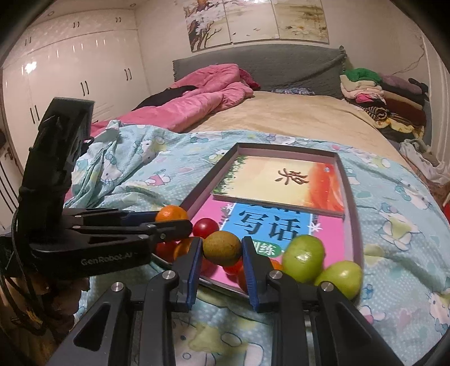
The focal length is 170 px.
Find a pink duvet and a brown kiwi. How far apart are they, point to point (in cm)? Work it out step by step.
Pink duvet: at (202, 98), depth ≈ 74.7 cm
Brown kiwi: at (221, 248), depth ≈ 10.8 cm
Difference across the image ≈ 52.5 cm
Depth difference = 74.7 - 10.8 = 63.9 cm
Total distance = √(difference across the image² + depth difference²) = √(52.5² + 63.9²) = 82.7 cm
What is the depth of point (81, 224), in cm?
11.7
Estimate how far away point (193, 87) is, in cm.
128.4
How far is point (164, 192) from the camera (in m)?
0.281
